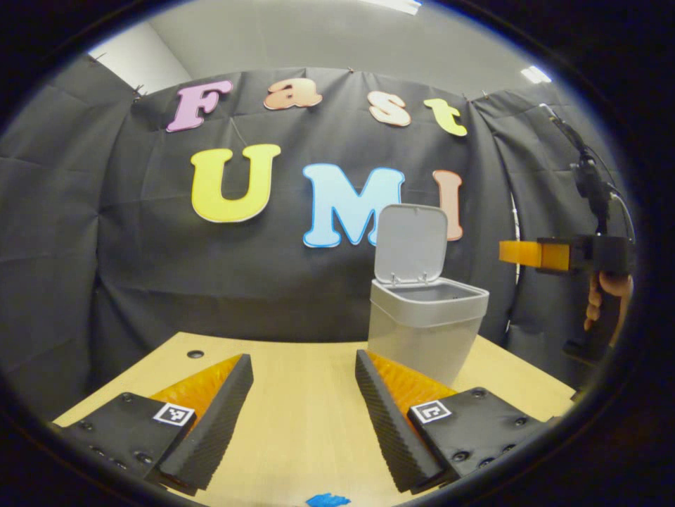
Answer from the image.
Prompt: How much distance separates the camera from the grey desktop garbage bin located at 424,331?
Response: 15.0 in.

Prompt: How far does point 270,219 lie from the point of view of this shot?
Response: 30.0 in.

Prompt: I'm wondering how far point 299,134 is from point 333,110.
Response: 8.1 in.

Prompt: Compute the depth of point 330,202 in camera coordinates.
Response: 31.0 in.

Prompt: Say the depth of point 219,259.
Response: 28.9 in.

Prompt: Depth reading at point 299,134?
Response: 30.1 in.

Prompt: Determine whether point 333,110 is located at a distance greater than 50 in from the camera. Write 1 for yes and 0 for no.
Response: 0

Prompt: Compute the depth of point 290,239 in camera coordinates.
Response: 31.0 in.

